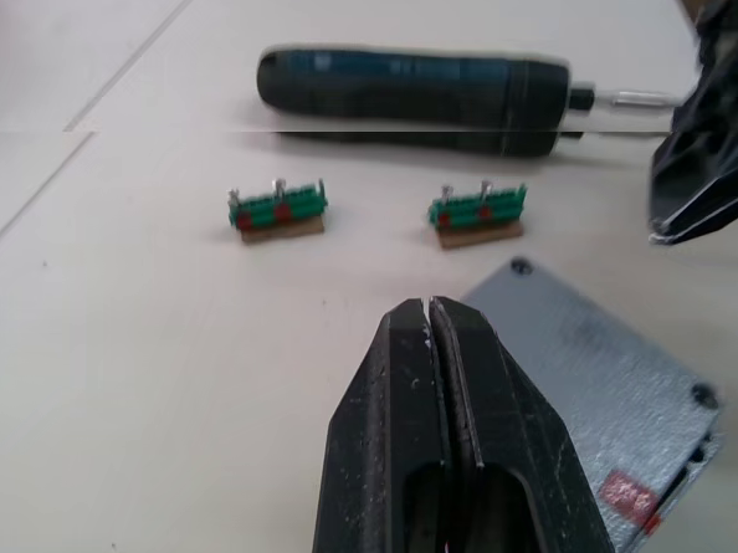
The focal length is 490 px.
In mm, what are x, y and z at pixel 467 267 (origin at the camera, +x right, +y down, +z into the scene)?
(47, -4, 232)

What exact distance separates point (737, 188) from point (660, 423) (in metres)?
0.06

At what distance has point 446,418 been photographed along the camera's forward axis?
0.07m

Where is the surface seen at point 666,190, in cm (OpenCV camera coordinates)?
(8.2, -2.4, 13.2)

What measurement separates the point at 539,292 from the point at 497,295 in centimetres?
1.3

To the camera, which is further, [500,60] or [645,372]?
[500,60]

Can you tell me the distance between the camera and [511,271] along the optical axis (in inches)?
6.29

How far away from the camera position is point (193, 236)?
246 millimetres

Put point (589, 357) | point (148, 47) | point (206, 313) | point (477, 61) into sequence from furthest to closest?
point (148, 47) → point (477, 61) → point (206, 313) → point (589, 357)

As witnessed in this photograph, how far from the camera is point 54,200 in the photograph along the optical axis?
264mm

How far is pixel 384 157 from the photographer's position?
284mm

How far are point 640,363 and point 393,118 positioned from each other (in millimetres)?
185

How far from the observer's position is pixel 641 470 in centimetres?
11.8

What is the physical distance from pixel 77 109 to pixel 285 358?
24.2 cm

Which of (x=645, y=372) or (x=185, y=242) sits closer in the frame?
(x=645, y=372)

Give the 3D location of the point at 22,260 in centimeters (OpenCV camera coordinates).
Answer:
(-16.6, -0.8, 23.7)

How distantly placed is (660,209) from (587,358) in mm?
46

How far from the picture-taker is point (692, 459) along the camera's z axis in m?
0.12

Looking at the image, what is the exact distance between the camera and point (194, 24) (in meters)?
0.40

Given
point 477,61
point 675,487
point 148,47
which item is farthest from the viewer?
point 148,47

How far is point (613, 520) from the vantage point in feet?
0.36

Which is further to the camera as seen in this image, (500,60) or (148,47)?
(148,47)

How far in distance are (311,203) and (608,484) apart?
0.576 ft
